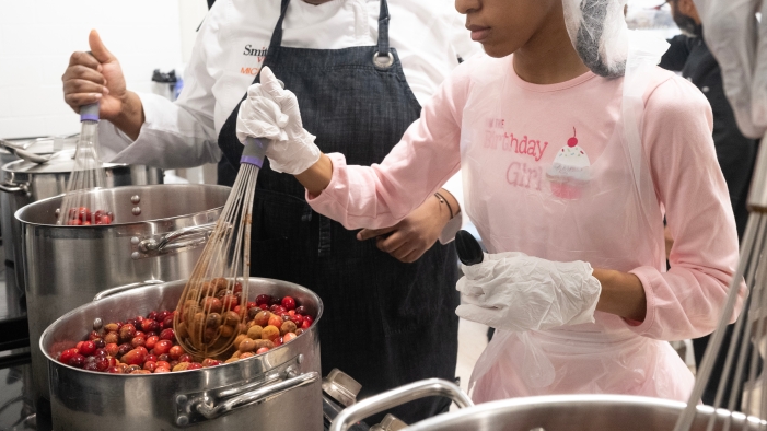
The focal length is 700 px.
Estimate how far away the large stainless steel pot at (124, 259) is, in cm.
95.3
